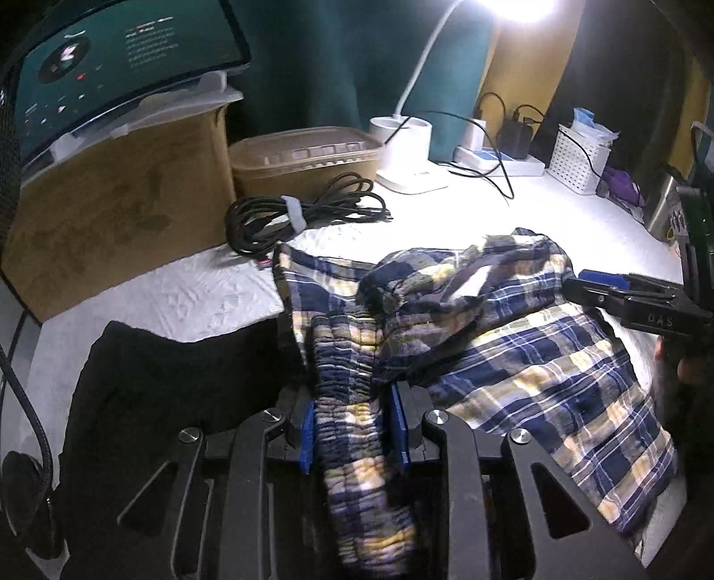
Work out how far the plaid pants @ column 513, row 357 is from the spot at pixel column 327, row 83.
Options: 13 in | 52 in | 26 in | 7 in
-> 13 in
how much farther is the spot at pixel column 327, row 83 compared to the spot at pixel column 480, row 308
Options: 10 in | 3 in | 5 in | 18 in
-> 5 in
How far does the camera sit from the plaid pants @ column 513, row 357?
Options: 10 in | 5 in | 20 in | 41 in
-> 5 in
Does the spot at pixel column 233, row 184 appear deeper in the image than the spot at pixel column 379, row 127?
Options: Yes | No
-> No
depth from camera for the spot at pixel column 223, row 448
Options: 3 in | 5 in
-> 3 in
I want to know how far the spot at pixel column 233, row 184 is from the spot at pixel column 392, row 238.
Options: 6 in | 16 in | 12 in | 8 in
-> 6 in
Camera distance of the spot at pixel column 392, row 238?
Options: 10 in | 4 in
-> 10 in
Camera-to-spot at pixel column 251, row 282 range?
Options: 4 in | 8 in
-> 8 in
